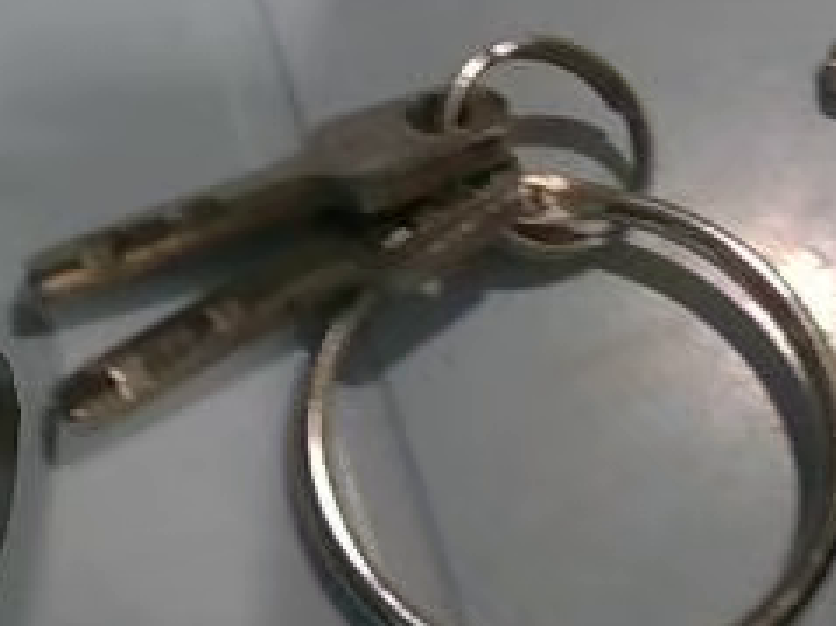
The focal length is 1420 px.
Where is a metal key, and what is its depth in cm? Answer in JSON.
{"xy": [376, 159], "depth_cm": 10.7}
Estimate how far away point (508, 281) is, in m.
0.114
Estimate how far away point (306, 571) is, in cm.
10.4
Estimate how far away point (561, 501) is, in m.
0.105
